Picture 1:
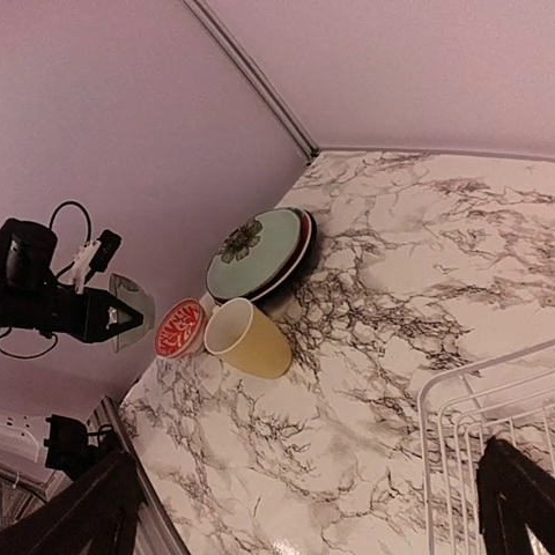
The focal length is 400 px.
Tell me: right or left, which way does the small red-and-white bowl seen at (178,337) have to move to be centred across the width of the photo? right
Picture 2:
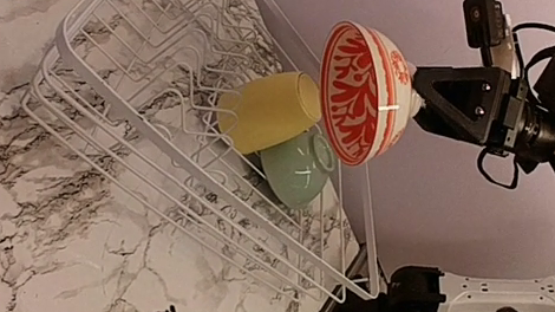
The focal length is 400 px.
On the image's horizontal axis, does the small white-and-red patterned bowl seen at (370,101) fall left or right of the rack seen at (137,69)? right
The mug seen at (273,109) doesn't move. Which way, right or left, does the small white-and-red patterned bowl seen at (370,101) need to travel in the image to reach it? left
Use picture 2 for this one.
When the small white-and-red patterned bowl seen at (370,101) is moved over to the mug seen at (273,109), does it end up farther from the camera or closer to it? farther
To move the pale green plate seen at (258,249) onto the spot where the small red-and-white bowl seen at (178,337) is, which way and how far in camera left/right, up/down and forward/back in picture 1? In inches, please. 5.5 inches to the left, 6.1 inches down, 1.0 inches back
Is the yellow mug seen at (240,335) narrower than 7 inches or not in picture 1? yep
